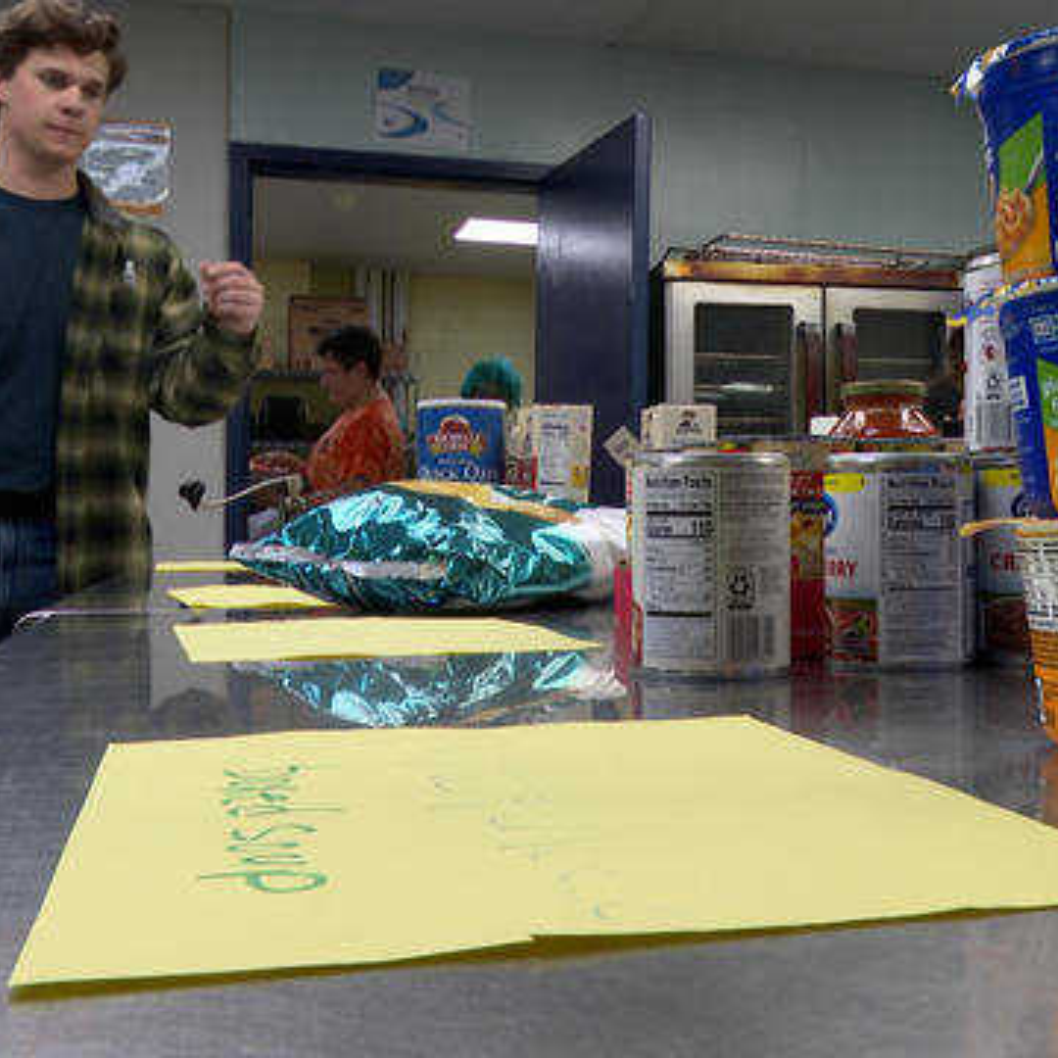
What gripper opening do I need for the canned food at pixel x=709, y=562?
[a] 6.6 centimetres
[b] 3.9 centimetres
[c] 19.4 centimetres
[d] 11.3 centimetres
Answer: a
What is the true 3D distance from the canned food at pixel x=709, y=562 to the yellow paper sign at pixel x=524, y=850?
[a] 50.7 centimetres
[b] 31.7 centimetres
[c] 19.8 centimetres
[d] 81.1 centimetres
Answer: b
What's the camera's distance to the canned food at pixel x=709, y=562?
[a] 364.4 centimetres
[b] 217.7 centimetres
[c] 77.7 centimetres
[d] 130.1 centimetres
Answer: c
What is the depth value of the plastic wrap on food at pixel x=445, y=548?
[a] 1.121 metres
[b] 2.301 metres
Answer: a
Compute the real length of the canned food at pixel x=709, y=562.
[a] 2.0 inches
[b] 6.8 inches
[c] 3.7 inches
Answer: c
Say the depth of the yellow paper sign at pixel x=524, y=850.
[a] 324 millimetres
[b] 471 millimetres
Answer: b
